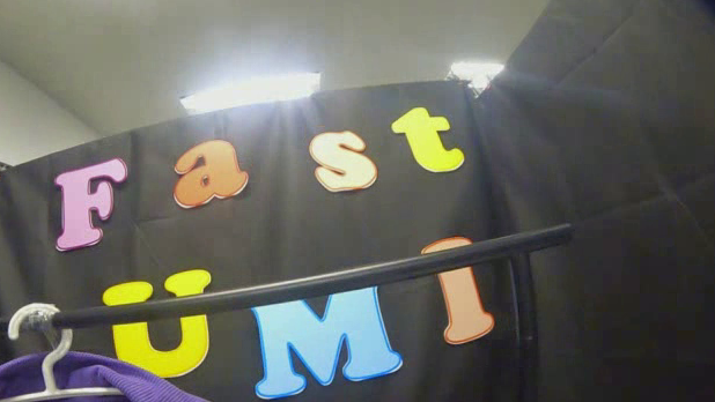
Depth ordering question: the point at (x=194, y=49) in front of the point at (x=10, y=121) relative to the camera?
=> nope
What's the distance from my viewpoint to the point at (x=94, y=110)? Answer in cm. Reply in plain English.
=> Relative to the camera, the point at (x=94, y=110) sits at a depth of 262 centimetres.
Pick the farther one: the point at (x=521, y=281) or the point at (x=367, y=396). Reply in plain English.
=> Comparing the point at (x=521, y=281) with the point at (x=367, y=396), the object at greater depth is the point at (x=521, y=281).
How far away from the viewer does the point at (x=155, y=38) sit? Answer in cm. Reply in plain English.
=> From where the picture was taken, the point at (x=155, y=38) is about 215 centimetres away.
